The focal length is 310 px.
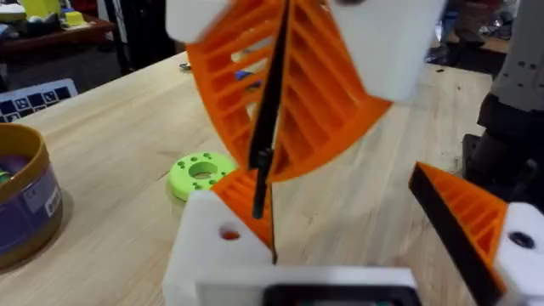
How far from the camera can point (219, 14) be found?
122mm

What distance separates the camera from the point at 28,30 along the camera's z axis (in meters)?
1.220

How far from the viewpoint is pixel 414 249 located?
349 mm

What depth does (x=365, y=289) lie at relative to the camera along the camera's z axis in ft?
0.291

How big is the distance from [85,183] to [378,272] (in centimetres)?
42.8

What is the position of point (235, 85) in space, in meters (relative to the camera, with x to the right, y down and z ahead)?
(-0.016, -0.033, 0.142)

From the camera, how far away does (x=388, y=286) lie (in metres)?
0.086

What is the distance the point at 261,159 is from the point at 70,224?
0.314m

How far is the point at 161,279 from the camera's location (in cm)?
30.6

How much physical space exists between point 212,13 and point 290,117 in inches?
2.06

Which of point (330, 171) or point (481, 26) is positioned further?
point (481, 26)

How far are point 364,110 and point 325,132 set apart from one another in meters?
0.019

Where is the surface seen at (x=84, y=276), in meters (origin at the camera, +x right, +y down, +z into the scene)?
(-0.182, 0.118, 0.304)

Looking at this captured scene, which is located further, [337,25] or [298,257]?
[298,257]

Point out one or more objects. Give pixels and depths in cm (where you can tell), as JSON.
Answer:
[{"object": "brown cup", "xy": [25, 195], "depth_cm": 28.7}, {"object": "orange wedge", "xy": [240, 191]}, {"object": "white block", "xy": [212, 246], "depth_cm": 11.4}]

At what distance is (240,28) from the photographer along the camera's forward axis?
0.130 m

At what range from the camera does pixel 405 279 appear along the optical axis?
8.4 cm

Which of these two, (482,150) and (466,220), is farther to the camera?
(482,150)
